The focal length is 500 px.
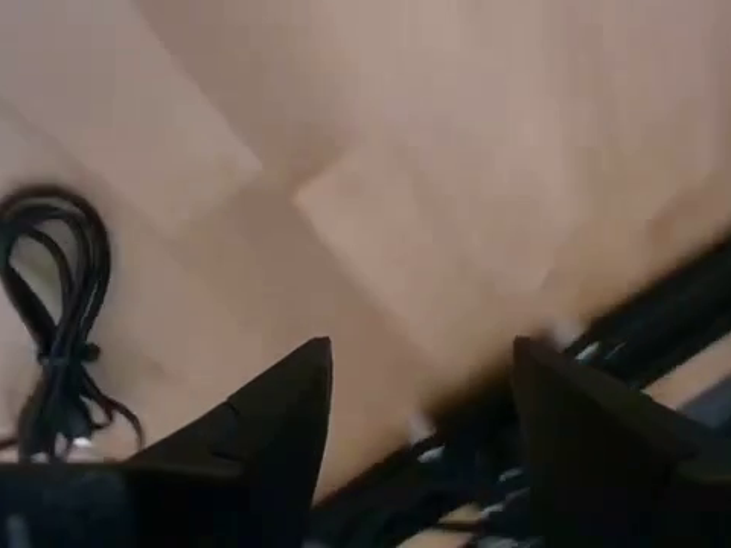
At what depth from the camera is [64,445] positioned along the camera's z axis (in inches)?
8.58

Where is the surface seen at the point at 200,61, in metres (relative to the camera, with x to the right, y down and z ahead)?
(-0.053, -0.068, 0.159)

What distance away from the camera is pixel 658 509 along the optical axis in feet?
0.20

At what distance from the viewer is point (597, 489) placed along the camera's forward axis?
0.07 m

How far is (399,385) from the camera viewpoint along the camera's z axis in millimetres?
281

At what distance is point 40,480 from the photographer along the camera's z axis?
0.113 feet

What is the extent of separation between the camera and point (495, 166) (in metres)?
0.22

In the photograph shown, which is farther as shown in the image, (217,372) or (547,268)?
(547,268)

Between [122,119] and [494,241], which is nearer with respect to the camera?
[122,119]

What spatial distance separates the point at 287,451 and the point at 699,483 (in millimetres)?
51

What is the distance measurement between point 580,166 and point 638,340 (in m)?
0.14

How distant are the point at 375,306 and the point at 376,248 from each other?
0.03 metres

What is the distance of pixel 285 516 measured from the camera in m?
0.07

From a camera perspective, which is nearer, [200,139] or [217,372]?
[200,139]

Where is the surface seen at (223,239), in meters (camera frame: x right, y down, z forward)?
(-0.056, -0.014, 0.197)

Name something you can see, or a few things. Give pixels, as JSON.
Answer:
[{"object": "black cable", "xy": [51, 326]}]

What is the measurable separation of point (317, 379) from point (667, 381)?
1.114 ft

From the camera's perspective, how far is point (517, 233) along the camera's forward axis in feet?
0.80
